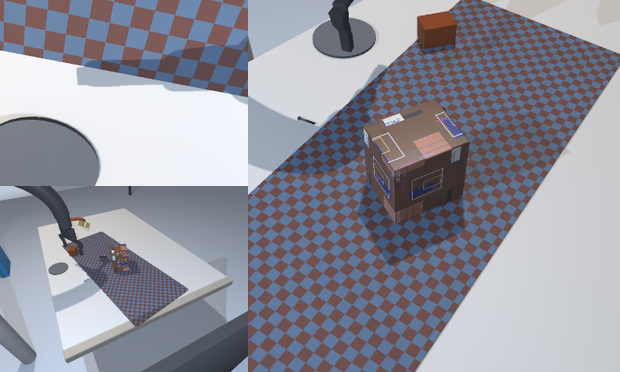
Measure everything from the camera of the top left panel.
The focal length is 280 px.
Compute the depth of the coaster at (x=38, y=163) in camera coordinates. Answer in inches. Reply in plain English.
Relative to the camera, the coaster at (x=38, y=163) sits at a depth of 8.4 inches.
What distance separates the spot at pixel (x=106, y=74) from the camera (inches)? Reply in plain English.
In this image, the depth of the spot at pixel (x=106, y=74) is roughly 7.3 inches.
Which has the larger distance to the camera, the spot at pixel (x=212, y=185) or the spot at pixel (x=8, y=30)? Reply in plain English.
Of the pair the spot at pixel (x=212, y=185) and the spot at pixel (x=8, y=30), the one farther out is the spot at pixel (x=212, y=185).
